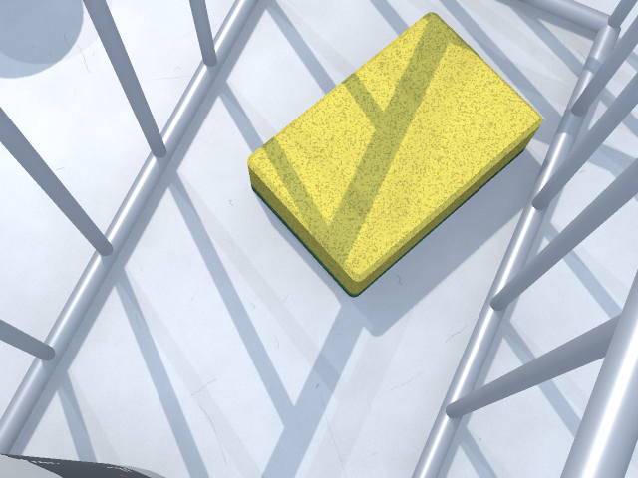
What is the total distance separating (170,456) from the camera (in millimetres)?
335

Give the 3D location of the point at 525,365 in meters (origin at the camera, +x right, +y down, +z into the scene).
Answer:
(0.052, 0.032, 0.214)

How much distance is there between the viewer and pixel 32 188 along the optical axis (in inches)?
14.36

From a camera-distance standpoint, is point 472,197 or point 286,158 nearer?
point 286,158

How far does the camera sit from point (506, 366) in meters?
0.348

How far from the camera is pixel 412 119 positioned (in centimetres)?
34.2

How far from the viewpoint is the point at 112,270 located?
35.6 cm

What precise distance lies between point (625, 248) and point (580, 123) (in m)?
0.057

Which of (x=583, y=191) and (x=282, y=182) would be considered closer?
(x=282, y=182)

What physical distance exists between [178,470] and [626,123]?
9.51 inches

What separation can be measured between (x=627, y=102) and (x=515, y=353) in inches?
5.08

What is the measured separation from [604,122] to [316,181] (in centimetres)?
11.2

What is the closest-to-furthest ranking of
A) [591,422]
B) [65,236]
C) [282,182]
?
[591,422] < [282,182] < [65,236]

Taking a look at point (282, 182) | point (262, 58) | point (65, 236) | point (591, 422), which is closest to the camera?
point (591, 422)

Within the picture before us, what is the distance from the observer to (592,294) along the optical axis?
14.04 inches

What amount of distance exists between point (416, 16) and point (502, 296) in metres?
0.143

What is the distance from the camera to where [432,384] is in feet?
1.132

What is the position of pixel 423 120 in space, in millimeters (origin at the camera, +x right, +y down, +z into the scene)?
(42, -47, 342)

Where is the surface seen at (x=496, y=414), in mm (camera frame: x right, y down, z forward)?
(71, 70, 342)

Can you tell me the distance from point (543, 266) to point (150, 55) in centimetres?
20.5

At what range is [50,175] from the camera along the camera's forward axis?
26.2 centimetres

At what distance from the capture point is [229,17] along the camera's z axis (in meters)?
0.377

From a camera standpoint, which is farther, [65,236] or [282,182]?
[65,236]
